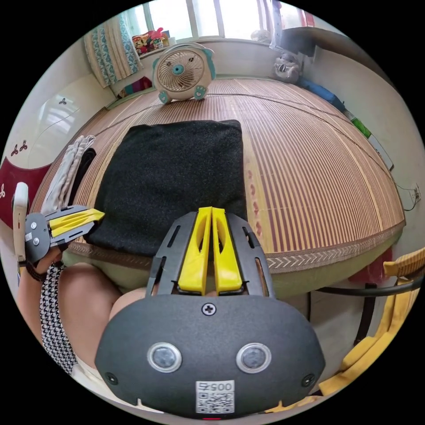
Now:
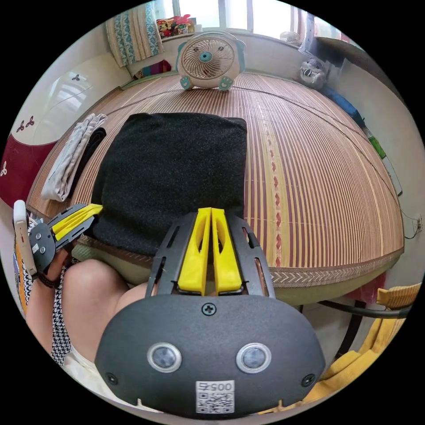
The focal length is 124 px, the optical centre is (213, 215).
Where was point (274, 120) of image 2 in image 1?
[247, 119]
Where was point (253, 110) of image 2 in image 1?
[226, 113]
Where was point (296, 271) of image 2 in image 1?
[282, 257]
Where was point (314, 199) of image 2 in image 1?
[292, 185]
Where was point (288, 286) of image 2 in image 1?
[276, 273]
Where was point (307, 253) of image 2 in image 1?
[291, 238]
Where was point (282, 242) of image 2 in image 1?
[262, 230]
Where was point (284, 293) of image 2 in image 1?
[274, 282]
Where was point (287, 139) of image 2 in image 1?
[261, 134]
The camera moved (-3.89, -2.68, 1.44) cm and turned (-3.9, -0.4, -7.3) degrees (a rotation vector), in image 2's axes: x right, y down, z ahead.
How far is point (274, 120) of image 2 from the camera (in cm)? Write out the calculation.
Same point in image 1: (247, 119)
Lens distortion: too large to triangulate
Depth ~ 32.3 cm
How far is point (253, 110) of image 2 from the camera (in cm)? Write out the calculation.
Same point in image 1: (226, 113)
Lens distortion: too large to triangulate
Depth ~ 35.0 cm
